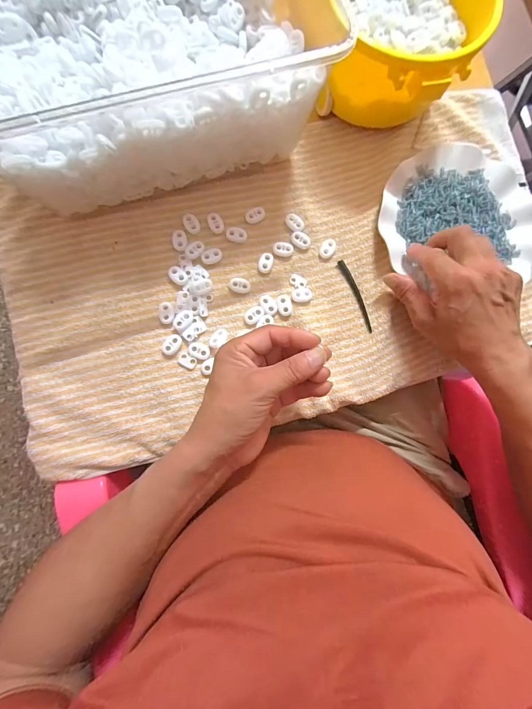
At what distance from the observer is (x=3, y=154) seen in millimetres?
247

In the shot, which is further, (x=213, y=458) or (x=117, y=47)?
(x=117, y=47)

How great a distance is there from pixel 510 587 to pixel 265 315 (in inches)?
15.87

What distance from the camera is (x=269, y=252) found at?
0.36 m

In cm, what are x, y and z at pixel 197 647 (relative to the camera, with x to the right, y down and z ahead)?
(-4.1, 17.8, 20.2)

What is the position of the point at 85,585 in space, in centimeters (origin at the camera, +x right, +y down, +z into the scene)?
(-13.8, 17.7, 25.6)

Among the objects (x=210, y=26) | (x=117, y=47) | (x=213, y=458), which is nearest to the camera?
(x=213, y=458)

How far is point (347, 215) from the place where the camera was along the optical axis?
37.2 cm

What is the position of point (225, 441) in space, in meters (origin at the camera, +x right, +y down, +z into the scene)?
(-0.029, 0.065, 0.246)

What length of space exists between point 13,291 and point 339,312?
33.4 cm

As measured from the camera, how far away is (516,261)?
366 millimetres

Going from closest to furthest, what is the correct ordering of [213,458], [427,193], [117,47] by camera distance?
[213,458]
[117,47]
[427,193]

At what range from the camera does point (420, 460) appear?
1.276ft

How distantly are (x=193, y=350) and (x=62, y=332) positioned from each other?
0.431 ft

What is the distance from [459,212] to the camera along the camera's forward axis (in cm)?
36.4

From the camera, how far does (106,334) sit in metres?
0.34

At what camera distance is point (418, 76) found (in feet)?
0.97

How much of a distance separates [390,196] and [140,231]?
0.27 meters

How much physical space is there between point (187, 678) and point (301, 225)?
0.38 metres

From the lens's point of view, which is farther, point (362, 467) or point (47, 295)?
point (47, 295)

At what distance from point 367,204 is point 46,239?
1.140 feet

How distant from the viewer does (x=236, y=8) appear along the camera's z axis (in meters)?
0.31

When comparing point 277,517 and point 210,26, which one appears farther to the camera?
point 210,26
